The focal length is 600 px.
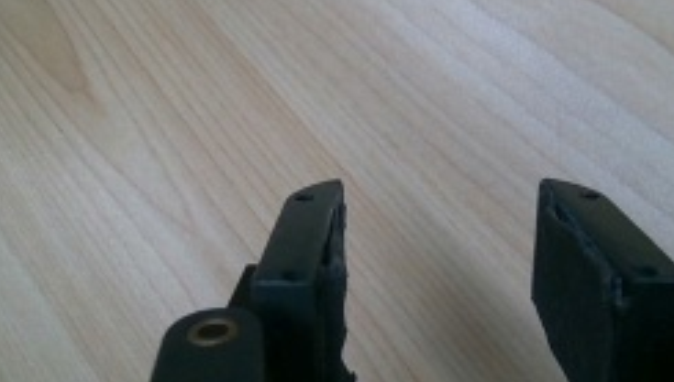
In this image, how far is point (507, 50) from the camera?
5.76 inches

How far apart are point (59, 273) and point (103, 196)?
0.022 m

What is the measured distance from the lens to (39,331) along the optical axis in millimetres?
152

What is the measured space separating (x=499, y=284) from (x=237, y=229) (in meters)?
0.063

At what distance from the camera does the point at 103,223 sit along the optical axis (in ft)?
0.512

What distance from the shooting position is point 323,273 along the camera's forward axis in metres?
0.076

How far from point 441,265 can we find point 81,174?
9.6 cm

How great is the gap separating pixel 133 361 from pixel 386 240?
65 mm

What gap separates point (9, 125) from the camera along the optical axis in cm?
17.1

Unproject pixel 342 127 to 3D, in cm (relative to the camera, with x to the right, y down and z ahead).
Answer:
(0.2, -1.6, 15.0)

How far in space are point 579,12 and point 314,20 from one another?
6.8 cm

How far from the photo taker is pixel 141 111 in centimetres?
16.3

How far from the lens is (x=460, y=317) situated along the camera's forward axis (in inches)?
5.15

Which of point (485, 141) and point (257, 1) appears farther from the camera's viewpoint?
point (257, 1)

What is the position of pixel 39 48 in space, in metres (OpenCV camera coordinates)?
(-0.083, -0.041, 0.176)

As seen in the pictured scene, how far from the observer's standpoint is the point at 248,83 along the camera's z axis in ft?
0.521

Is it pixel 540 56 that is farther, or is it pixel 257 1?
pixel 257 1

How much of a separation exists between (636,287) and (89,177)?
0.138 meters

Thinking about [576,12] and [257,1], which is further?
[257,1]

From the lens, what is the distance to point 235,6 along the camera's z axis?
0.546 ft

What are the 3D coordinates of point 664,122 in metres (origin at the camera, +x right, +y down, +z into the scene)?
(0.077, -0.016, 0.133)
